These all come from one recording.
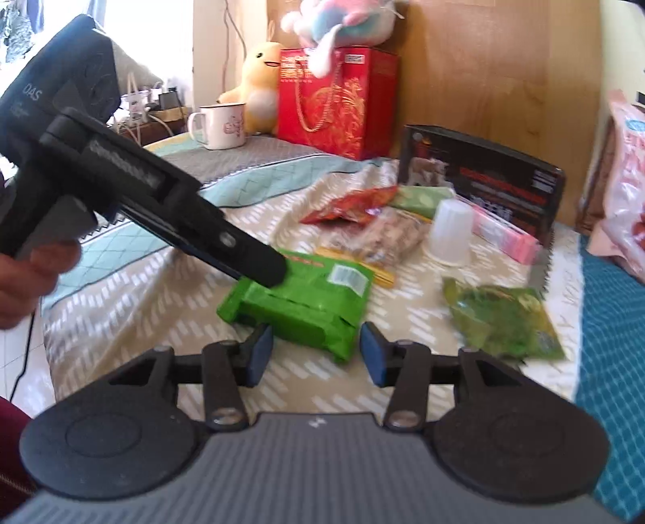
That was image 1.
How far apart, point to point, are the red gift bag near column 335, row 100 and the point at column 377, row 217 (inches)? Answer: 12.6 inches
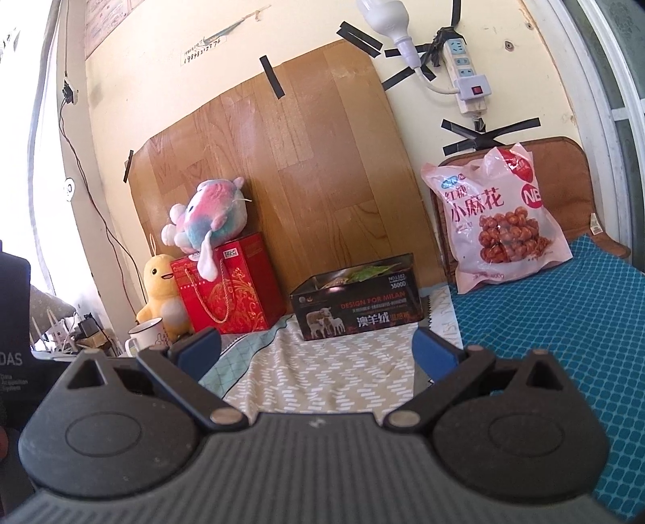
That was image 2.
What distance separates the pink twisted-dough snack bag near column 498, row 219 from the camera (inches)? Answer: 16.0 inches
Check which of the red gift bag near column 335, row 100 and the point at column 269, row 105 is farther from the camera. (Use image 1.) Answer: The point at column 269, row 105
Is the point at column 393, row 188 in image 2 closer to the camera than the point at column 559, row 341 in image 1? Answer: No
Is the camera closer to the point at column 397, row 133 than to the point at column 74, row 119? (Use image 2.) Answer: Yes
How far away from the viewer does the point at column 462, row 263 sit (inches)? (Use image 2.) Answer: 18.1 inches
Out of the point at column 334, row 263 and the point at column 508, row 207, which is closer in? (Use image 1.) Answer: The point at column 334, row 263
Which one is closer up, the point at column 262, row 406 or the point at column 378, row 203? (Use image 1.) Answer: The point at column 262, row 406
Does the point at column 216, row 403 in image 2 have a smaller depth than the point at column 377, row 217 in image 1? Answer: Yes
